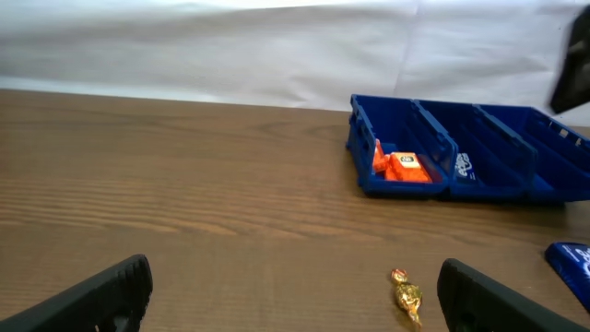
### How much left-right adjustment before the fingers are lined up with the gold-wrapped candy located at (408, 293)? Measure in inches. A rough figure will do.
Right 4 in.

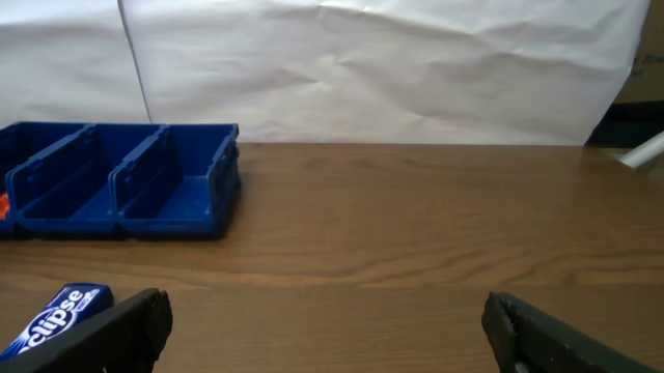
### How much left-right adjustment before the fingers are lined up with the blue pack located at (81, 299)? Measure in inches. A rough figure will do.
Left 8 in.

